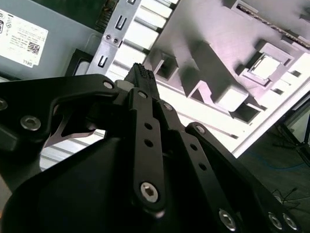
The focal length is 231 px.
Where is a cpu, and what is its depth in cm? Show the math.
Pixel: (266, 66)
Opposite edges: (258, 76), (271, 58)
Size in pixels = √((271 - 258)² + (76 - 58)²) = 22 px
Actual size ≈ 3.3 cm
Distance = focal length · actual size / size in pixels = 231 · 3.3 / 22 = 34.6 cm
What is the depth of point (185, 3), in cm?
33.0
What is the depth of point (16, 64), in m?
0.219
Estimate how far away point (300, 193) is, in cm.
187.5
